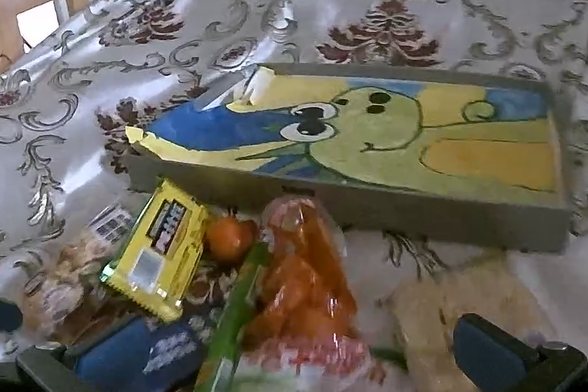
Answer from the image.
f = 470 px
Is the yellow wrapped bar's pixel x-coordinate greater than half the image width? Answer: No.
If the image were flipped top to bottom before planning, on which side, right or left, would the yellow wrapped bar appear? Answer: Left.
